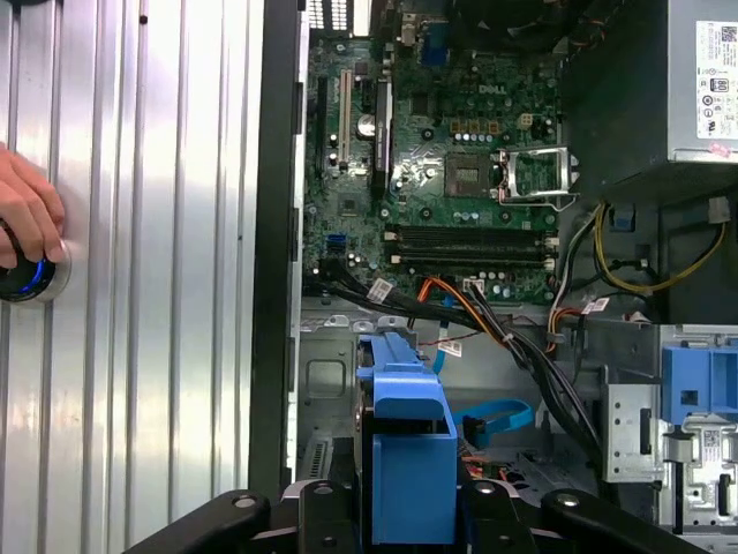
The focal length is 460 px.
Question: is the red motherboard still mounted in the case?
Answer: The motherboard in the case is green, not red.

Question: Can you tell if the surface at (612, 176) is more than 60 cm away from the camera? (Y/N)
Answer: N.

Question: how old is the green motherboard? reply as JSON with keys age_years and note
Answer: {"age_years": null, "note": "can't tell the board's age from a photo"}

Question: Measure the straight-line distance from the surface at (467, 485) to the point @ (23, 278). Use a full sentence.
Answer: distance from the surface at (467, 485) to the point @ (23, 278) is roughly 42.9 cm

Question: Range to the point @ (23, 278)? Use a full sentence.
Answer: The distance from the camera to the point @ (23, 278) is 39.3 cm.

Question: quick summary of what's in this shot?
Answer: A wrist or gripper camera looks down at an open Dell desktop PC with its motherboard, cables and power supply exposed, while a blue-jawed gripper reaches in and a hand holds a round dark object on a ridged metal surface to the left.

